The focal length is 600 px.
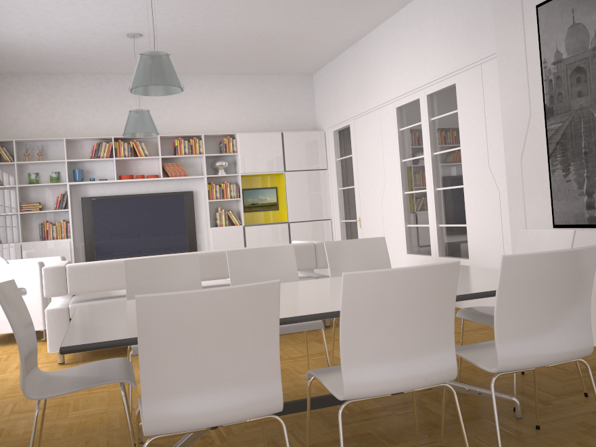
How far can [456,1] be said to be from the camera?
6.04m

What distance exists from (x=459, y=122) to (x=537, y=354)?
414 cm

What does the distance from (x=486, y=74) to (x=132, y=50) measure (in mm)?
4780

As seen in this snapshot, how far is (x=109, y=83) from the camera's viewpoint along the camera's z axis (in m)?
9.25

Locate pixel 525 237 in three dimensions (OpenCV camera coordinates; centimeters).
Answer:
(144, 9, 379)

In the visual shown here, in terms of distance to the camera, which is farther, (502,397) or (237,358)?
(502,397)

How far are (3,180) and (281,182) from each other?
164 inches

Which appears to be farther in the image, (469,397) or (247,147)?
(247,147)

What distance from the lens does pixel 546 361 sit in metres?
2.41

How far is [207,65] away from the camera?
9154mm

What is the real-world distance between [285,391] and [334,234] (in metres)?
6.05

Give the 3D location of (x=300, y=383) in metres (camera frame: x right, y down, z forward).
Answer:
(0.02, 1.08, 4.06)

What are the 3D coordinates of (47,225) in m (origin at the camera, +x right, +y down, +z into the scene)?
(-3.60, 0.03, 8.69)

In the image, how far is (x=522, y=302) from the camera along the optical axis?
237 centimetres

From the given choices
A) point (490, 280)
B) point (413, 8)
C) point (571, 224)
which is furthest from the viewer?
point (413, 8)

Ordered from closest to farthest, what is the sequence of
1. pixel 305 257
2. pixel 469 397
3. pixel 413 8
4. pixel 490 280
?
pixel 490 280 < pixel 469 397 < pixel 305 257 < pixel 413 8

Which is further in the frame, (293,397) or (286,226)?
(286,226)

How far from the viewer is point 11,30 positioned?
272 inches

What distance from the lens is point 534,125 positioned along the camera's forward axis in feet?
15.9

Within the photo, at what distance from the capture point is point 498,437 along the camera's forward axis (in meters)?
2.38

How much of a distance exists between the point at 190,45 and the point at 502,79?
4.45 metres

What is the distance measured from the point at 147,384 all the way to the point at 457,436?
1.69 meters

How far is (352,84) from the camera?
28.6ft
